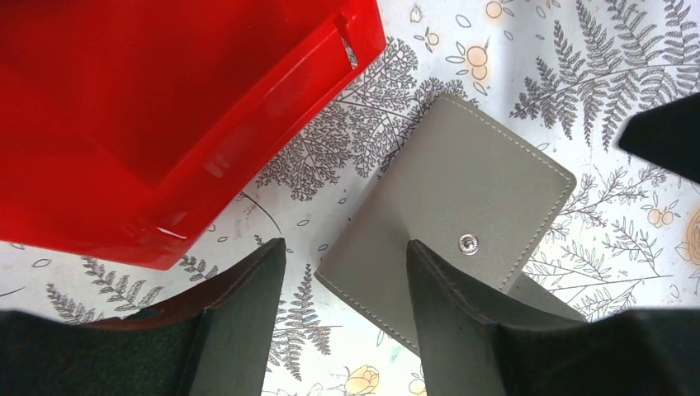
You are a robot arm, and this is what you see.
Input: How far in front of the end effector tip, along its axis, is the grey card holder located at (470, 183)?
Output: about 2.6 centimeters
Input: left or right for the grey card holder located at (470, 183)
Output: right
